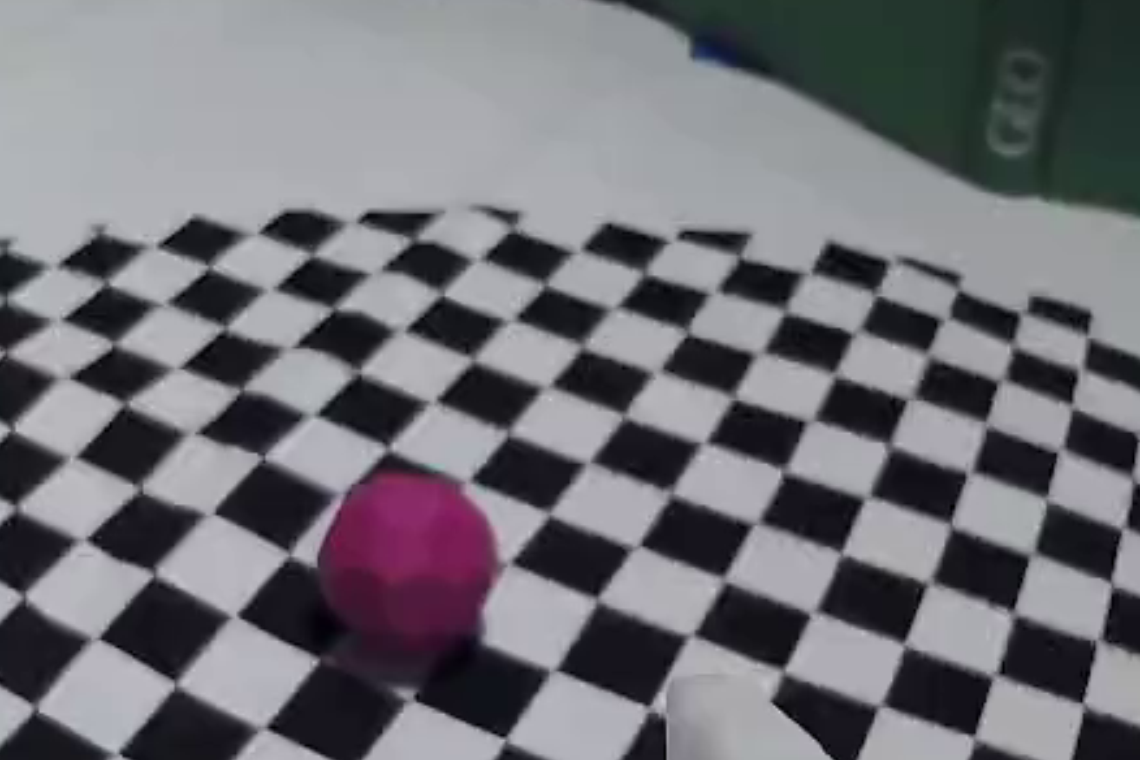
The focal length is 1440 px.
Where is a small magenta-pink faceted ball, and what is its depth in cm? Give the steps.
Pixel: (407, 563)
Edges: (379, 647), (435, 479)
Size in pixels = √((435 − 379)² + (647 − 479)²) = 177 px
Actual size ≈ 3.2 cm
Distance from the camera = focal length × actual size ÷ size in pixels = 1440 × 3.2 ÷ 177 = 26.0 cm
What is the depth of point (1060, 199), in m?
0.438
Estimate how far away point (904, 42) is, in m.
0.433
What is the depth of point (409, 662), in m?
0.272
